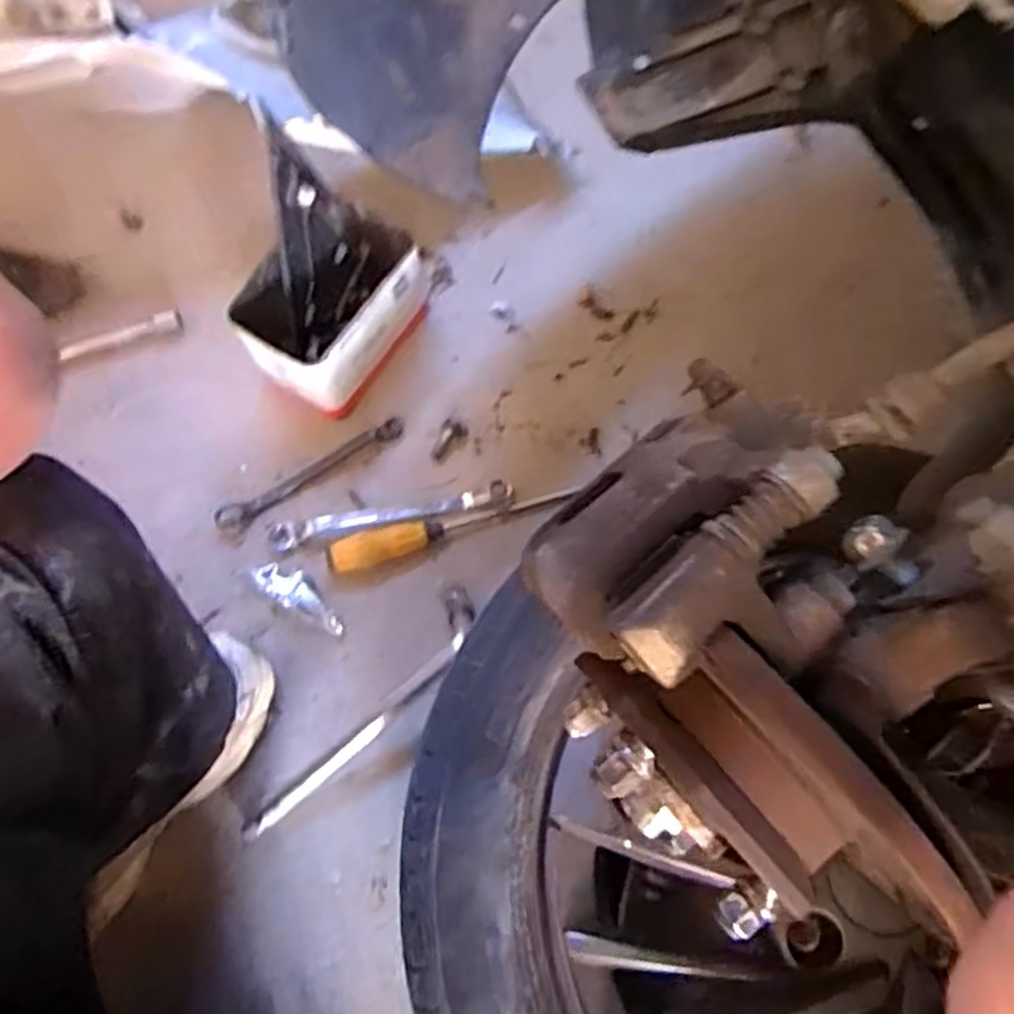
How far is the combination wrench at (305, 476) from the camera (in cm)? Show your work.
Opposite edges: (216, 527), (403, 428)
Actual span parallel to the image plane ≈ 20.2 cm
Span in pixels = √((403 - 216)² + (527 - 428)²) = 212 px
Focal length ≈ 810 px
Depth = focal length · actual span / span in pixels = 810 · 20.2 / 212 = 77.2 cm
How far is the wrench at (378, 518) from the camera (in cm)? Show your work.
Opposite edges: (268, 541), (512, 485)
Actual span parallel to the image plane ≈ 23.3 cm
Span in pixels = √((512 - 268)² + (541 - 485)²) = 250 px
Depth = focal length · actual span / span in pixels = 810 · 23.3 / 250 = 75.5 cm
